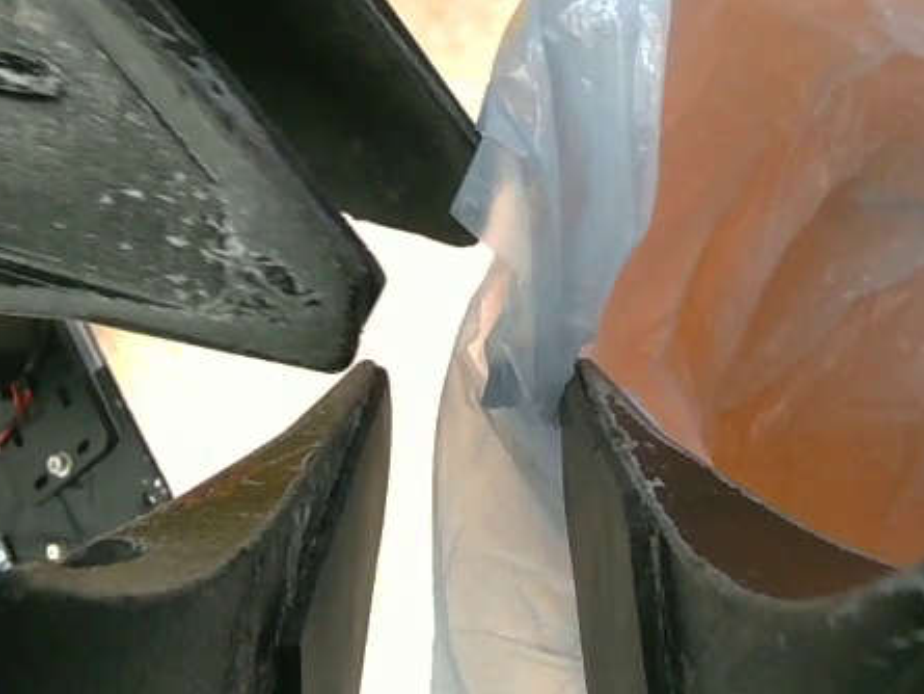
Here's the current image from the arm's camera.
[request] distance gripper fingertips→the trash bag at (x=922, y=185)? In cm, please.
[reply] The fingertips are 17.4 centimetres from the trash bag at (x=922, y=185).
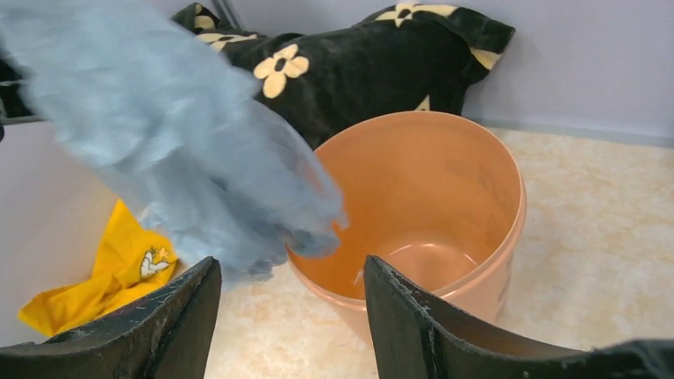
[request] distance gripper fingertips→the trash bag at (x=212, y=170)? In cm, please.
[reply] The fingertips are 9.4 centimetres from the trash bag at (x=212, y=170).
